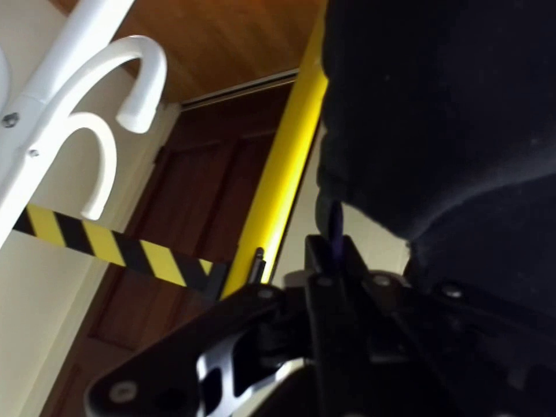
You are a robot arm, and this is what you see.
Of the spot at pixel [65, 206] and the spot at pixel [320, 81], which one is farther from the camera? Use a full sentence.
Out of the spot at pixel [320, 81] and the spot at pixel [65, 206], the one further from the camera is the spot at pixel [65, 206].

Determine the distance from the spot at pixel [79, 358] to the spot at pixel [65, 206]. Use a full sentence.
A straight line from the spot at pixel [79, 358] to the spot at pixel [65, 206] would be 0.66 m long.

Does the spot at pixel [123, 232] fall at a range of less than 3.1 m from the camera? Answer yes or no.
yes

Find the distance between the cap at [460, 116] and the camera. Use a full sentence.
The range from the camera to the cap at [460, 116] is 0.11 m.

